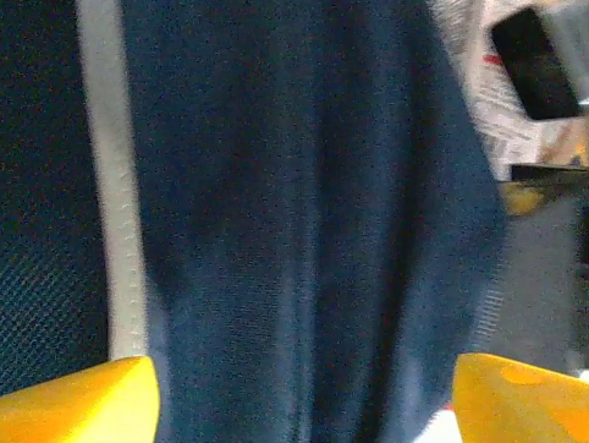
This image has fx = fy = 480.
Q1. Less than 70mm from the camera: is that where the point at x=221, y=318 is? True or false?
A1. False

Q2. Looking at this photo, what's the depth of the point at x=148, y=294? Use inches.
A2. ~4.8in

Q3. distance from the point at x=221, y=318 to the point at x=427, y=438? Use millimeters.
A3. ~266mm

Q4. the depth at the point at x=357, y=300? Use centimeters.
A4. ~13.9cm

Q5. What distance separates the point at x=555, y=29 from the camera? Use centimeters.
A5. ~14.7cm

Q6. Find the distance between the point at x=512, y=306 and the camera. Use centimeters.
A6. ~14.1cm

